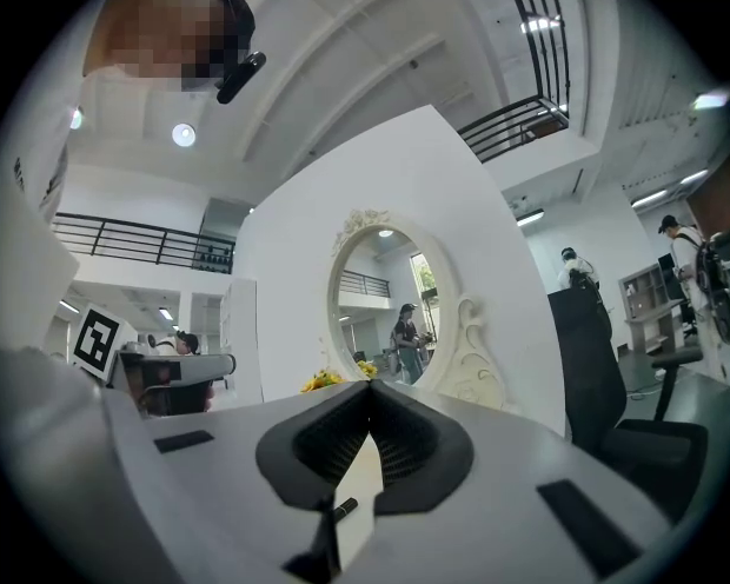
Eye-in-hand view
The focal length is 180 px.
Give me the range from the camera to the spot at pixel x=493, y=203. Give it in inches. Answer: It's about 15.4in away.
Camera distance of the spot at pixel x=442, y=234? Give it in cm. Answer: Maybe 47.8cm.
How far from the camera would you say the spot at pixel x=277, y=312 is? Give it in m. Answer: 1.196m or so.
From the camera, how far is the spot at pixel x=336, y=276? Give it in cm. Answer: The camera is 75.8cm from the spot at pixel x=336, y=276.
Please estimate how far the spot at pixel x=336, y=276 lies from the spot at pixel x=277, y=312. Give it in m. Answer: That's roughly 0.699m.
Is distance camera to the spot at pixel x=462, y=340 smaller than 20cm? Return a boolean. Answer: False
